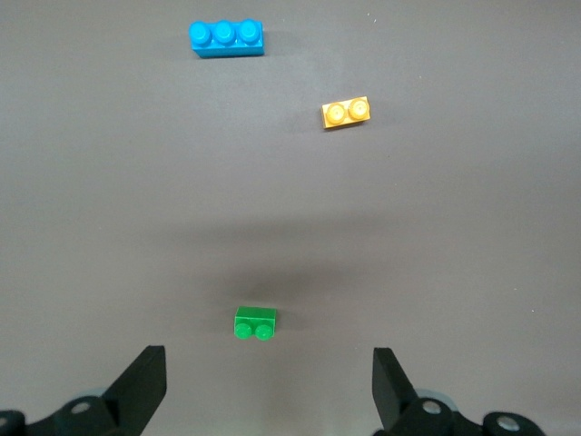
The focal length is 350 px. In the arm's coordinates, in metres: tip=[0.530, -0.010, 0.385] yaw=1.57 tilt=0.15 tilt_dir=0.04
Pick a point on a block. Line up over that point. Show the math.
Block: pixel (224, 38)
Going straight down, the gripper lands at: (284, 203)
Error right in the image ≈ -0.072 m
Error up in the image ≈ 0.225 m
Image right, in the arm's axes = (cos(yaw), sin(yaw)) = (cos(1.57), sin(1.57)) = (0.001, 1.000)
Image up, in the arm's axes = (-sin(yaw), cos(yaw)) = (-1.000, 0.001)
Move = error right × image right + error up × image up = -0.072 × (0.001, 1.000) + 0.225 × (-1.000, 0.001) = (-0.225, -0.072) m
Target = tip + move = (0.530, -0.010) + (-0.225, -0.072) = (0.305, -0.082) m
Distance to move = √((-0.225)² + (-0.072)²) = 0.236 m
Lined up already (within 0.02 m)? 0.236 ≥ 0.02, so no
